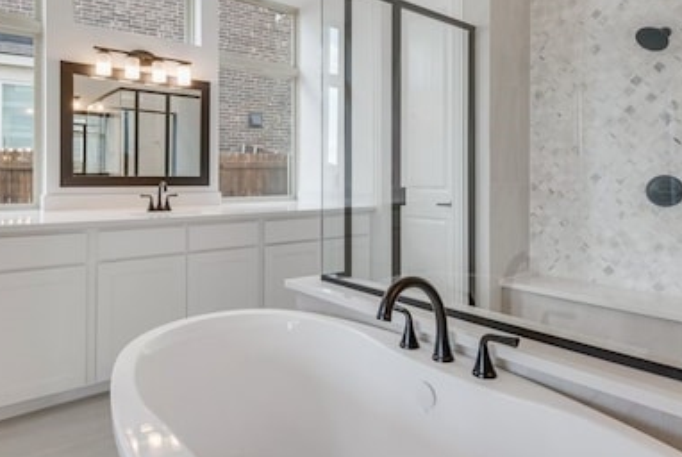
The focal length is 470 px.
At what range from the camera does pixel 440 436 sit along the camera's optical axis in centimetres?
140

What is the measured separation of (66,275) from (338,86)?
5.80ft

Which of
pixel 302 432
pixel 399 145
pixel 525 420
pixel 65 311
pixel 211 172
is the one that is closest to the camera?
pixel 525 420

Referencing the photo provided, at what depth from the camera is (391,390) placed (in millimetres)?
1536

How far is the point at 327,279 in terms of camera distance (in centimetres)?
211

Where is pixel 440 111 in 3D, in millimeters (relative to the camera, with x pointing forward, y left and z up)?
(2680, -560, 682)

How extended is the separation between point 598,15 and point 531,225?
114 centimetres

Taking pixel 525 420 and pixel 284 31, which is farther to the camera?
pixel 284 31

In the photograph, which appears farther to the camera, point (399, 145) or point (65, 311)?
point (399, 145)

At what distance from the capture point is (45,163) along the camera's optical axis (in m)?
2.74

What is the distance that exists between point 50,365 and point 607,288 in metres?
2.66

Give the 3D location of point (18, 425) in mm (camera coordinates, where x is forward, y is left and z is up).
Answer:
(2142, 1468, -884)

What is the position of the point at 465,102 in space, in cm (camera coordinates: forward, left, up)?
(257, -67, 70)

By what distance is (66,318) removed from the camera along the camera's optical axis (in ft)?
7.40

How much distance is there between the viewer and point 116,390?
4.00ft

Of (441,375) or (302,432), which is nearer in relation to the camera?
(441,375)

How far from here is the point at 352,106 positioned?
8.64ft

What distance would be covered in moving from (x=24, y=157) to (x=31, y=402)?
1.41 meters

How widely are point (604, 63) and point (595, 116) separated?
272 mm

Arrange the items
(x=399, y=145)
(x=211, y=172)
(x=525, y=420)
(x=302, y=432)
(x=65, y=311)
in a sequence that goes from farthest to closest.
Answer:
(x=211, y=172), (x=399, y=145), (x=65, y=311), (x=302, y=432), (x=525, y=420)

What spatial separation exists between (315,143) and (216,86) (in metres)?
0.96

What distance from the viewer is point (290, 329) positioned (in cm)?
180

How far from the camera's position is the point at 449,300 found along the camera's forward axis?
1959 millimetres
